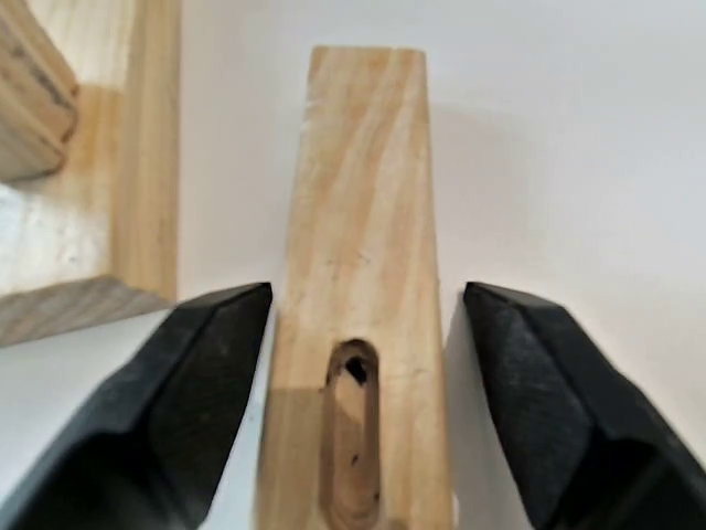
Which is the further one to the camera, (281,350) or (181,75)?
(181,75)

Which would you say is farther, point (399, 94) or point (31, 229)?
point (399, 94)

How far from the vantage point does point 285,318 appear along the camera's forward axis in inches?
3.10

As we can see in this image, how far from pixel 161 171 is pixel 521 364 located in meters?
0.112

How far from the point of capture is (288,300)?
3.16 inches

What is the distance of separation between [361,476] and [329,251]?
2.00 inches

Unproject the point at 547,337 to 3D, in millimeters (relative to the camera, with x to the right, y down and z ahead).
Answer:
(35, 11, 63)

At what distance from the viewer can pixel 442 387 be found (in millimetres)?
72

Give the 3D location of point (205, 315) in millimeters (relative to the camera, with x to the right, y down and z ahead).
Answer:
(-33, 7, 72)

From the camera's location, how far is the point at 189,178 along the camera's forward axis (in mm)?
113

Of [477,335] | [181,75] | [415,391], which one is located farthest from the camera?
[181,75]

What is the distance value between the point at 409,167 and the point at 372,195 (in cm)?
1.3

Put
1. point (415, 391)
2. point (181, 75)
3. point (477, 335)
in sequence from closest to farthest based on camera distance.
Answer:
point (415, 391) → point (477, 335) → point (181, 75)

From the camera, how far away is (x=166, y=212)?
102mm

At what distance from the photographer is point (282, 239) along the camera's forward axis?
10.7 cm

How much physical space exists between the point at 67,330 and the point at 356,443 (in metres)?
0.085

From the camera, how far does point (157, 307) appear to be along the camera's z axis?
0.094 meters

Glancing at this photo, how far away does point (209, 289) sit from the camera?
0.325 ft

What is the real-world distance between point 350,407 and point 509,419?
0.116ft

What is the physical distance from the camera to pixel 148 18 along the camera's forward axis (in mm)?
111

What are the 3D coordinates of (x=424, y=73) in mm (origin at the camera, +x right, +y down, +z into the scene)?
(20, -63, 102)

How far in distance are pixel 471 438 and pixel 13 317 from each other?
0.379 ft

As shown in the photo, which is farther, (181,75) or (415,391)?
(181,75)
